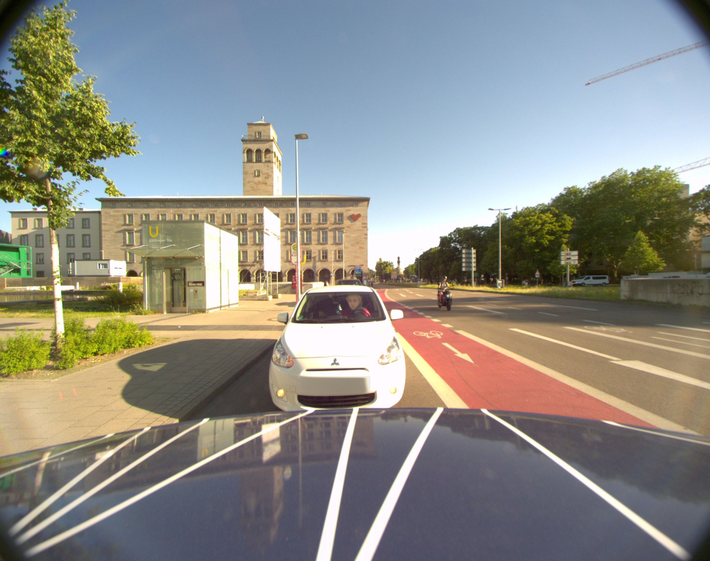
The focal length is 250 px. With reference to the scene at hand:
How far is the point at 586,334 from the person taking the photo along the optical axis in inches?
273

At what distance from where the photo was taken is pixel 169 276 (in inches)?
459

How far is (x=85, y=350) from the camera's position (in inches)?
187

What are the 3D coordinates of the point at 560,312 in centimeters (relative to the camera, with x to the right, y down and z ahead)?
(878, 127, 1072)

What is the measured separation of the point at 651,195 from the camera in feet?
172

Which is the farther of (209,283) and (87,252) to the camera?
(87,252)

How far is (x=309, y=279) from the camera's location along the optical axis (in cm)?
5945

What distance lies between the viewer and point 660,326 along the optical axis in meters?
7.65

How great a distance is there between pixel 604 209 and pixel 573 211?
8.16 m

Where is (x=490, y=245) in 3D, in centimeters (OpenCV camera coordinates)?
(3328, -934, 6186)

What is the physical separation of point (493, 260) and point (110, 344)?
59.8 m

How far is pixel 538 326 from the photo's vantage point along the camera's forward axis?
8202mm

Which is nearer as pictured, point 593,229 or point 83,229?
point 593,229

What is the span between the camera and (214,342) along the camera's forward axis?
658 cm

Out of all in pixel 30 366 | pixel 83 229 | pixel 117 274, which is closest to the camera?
pixel 30 366

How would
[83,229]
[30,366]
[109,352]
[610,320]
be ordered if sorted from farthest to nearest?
[83,229] > [610,320] > [109,352] > [30,366]

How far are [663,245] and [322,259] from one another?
7013 centimetres

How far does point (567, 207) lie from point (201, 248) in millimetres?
80229

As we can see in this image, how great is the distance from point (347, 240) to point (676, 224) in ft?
213

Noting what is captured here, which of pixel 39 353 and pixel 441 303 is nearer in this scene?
pixel 39 353

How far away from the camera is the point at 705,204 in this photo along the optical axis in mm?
48382

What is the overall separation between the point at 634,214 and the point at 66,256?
12898 cm

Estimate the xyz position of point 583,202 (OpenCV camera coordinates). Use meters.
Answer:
(55.61, -19.83, 61.08)
